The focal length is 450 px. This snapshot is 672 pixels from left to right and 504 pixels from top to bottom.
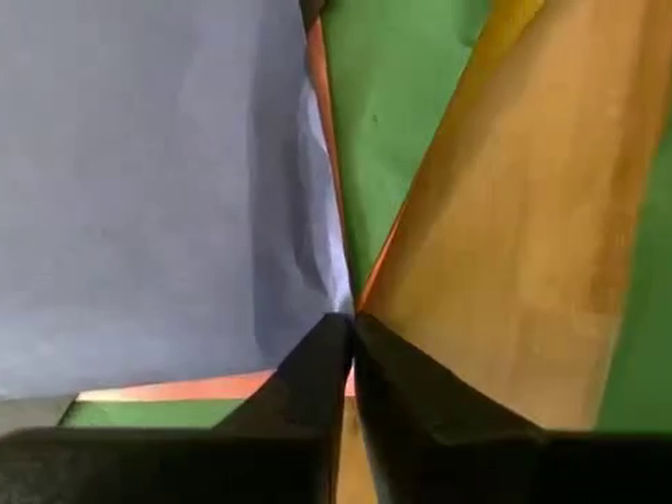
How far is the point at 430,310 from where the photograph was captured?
109 millimetres

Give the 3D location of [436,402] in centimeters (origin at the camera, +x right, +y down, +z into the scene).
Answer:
(1.4, 2.1, 6.5)

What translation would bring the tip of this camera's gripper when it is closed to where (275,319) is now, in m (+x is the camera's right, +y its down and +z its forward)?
(-0.018, -0.003, 0.004)

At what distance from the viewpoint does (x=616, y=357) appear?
105 millimetres

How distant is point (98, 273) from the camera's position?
0.117 meters

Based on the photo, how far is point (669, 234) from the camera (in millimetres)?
100

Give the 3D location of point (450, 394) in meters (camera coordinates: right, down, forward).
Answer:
(0.017, 0.021, 0.068)

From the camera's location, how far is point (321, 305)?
11.2 centimetres

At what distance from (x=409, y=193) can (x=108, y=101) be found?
0.077 m

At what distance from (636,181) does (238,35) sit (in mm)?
92

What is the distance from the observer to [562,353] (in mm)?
107

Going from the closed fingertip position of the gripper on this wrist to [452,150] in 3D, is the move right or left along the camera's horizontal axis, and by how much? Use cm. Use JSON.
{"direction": "right", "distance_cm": 2.3}

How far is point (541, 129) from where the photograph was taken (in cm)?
10.0

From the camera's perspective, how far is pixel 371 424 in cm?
8.5

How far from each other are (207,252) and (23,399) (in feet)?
0.253

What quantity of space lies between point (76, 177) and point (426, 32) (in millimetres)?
92

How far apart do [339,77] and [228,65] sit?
1.03 inches

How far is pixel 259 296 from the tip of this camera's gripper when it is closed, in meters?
0.023

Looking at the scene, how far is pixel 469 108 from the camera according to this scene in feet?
0.328

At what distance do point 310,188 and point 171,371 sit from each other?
0.203 feet

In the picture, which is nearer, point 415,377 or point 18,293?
point 415,377

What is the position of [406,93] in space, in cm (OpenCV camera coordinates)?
(1.5, -3.5, 10.0)

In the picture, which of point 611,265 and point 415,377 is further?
point 611,265
